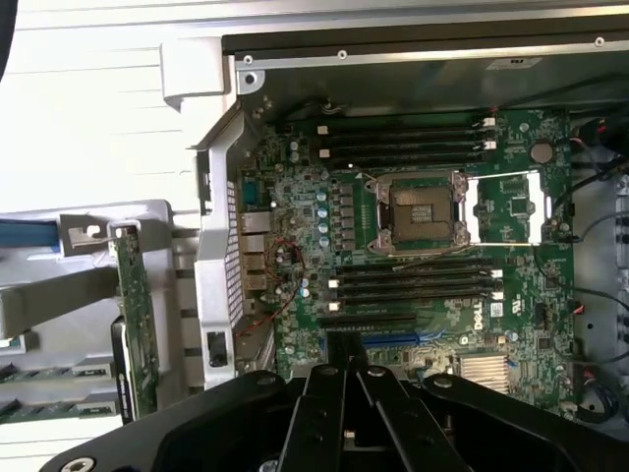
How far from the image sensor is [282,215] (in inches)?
14.04

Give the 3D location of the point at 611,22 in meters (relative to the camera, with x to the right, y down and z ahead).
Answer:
(0.159, -0.117, 0.205)

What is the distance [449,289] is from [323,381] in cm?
28.1

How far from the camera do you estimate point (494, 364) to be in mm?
360

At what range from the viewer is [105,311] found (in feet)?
1.231

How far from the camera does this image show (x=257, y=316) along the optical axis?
343 mm

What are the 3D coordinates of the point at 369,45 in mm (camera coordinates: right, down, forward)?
(29, -103, 204)

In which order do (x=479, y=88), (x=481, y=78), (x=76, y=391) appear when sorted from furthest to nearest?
(x=76, y=391) > (x=479, y=88) > (x=481, y=78)

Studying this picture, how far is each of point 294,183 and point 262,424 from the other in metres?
0.275

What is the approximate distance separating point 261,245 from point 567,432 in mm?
270

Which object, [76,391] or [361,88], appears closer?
[361,88]

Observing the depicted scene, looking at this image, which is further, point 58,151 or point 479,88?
point 58,151

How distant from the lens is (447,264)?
0.357 meters

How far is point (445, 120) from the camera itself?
1.154 ft

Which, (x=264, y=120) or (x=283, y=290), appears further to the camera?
(x=283, y=290)

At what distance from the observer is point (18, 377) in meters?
0.363

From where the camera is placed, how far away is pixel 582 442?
7.9cm

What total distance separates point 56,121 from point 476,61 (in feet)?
1.239

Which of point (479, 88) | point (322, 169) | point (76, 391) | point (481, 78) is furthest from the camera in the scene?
point (76, 391)

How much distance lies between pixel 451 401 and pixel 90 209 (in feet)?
1.244

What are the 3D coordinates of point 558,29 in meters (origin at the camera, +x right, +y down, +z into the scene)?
(0.131, -0.113, 0.205)

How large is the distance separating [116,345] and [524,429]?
298 millimetres

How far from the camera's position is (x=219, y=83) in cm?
20.2
